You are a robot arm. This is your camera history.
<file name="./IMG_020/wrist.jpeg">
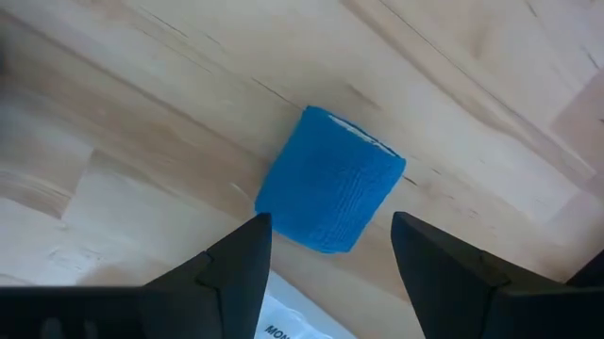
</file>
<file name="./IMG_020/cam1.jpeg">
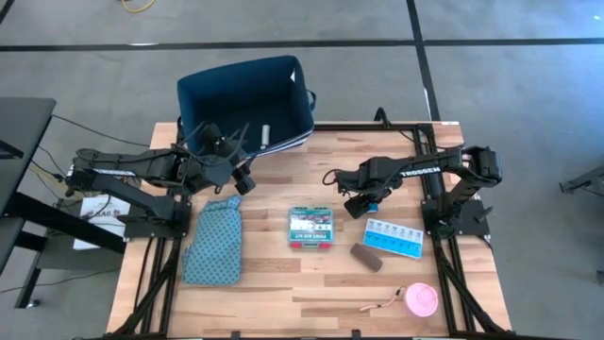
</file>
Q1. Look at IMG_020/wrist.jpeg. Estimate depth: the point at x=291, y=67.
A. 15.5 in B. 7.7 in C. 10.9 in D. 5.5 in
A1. D

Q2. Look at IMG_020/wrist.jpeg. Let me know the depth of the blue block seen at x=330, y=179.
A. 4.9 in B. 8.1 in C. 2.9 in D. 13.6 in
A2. A

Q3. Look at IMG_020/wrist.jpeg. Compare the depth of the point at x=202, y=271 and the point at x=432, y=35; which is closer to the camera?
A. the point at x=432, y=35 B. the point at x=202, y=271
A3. B

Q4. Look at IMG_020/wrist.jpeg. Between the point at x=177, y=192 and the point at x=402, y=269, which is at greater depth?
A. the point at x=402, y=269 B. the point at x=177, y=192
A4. B

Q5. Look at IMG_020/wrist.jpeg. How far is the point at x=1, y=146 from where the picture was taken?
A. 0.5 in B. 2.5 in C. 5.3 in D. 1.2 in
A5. C

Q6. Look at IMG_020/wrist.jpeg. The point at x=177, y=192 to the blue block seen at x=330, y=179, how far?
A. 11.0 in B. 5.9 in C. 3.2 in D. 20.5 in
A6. C

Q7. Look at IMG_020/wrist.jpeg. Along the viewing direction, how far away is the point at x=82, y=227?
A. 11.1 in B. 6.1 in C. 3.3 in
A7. B

